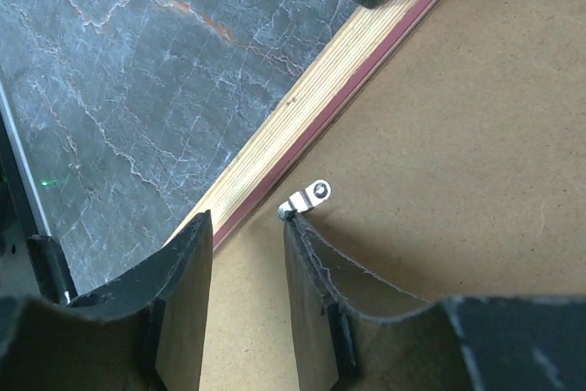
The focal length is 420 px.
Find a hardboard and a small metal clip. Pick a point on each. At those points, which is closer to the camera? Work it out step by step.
Hardboard: at (488, 157), depth ≈ 12.0 cm
Small metal clip: at (307, 198), depth ≈ 15.1 cm
Compare the depths: 12.0 < 15.1
Closer: hardboard
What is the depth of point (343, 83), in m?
0.137
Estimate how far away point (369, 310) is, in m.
0.066
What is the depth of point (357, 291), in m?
0.079
